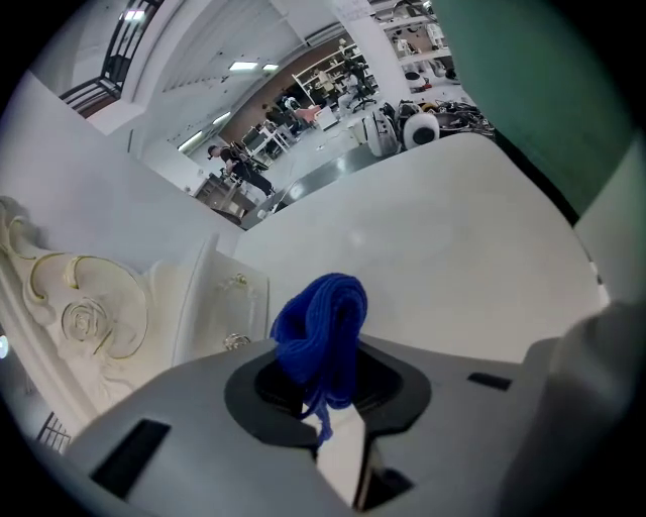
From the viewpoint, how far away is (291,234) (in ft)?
0.724

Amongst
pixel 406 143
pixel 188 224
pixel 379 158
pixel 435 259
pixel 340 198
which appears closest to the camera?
pixel 435 259

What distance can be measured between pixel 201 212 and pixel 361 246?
1.079 feet

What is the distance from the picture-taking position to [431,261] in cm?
10.5

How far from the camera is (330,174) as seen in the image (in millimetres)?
1819

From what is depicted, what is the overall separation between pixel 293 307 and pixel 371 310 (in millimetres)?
63

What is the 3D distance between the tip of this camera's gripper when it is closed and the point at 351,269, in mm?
57

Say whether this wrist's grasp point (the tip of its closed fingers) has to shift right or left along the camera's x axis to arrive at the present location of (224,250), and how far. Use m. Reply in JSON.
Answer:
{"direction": "left", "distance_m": 0.218}

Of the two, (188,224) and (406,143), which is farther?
(406,143)

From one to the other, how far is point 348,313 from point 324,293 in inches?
0.83

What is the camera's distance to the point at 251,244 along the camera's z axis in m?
0.283

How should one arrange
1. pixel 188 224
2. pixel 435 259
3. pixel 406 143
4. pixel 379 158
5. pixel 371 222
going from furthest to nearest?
pixel 379 158, pixel 406 143, pixel 188 224, pixel 371 222, pixel 435 259

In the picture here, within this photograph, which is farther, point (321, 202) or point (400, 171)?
point (321, 202)

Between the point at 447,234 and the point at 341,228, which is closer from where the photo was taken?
the point at 447,234

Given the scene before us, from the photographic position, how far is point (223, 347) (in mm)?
106

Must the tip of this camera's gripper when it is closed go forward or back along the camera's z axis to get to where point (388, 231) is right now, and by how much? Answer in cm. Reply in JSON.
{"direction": "forward", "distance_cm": 2.7}

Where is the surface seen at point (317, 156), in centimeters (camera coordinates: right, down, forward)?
(-9.1, -206.8, 272.9)

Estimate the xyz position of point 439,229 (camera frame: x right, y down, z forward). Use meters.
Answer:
(0.100, -0.025, 0.109)

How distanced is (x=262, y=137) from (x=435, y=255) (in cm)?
561.7

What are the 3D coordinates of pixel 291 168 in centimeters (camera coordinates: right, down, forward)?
(-69.7, -205.6, 312.7)

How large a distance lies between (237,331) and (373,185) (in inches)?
8.54

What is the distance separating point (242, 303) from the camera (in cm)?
13.8

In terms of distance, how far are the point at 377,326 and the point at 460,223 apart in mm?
110

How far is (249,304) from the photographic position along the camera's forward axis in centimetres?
14.3

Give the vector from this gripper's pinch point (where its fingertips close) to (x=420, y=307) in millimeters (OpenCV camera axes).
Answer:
(63, -18, -13)

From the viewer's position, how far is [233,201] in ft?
10.996

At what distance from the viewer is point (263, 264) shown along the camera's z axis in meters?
0.228
